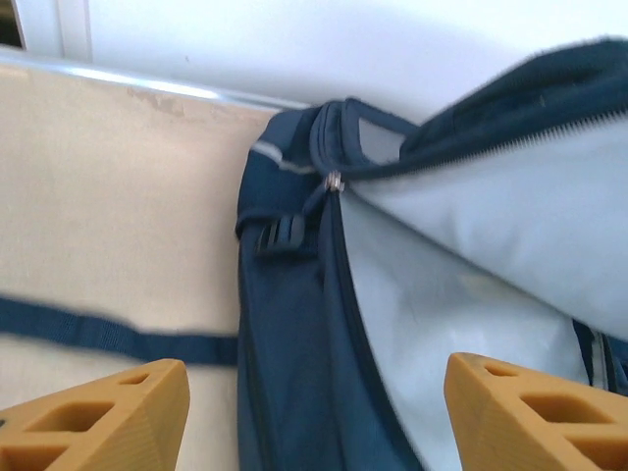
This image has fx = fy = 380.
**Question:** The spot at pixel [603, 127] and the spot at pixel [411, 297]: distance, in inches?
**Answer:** 6.0

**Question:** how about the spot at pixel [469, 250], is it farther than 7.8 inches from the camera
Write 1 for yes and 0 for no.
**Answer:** 1

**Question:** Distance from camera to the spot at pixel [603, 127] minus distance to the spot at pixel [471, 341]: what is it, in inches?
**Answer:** -4.4

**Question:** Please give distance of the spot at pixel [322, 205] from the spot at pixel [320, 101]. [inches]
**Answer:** 11.5

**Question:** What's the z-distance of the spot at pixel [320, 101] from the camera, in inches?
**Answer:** 20.4

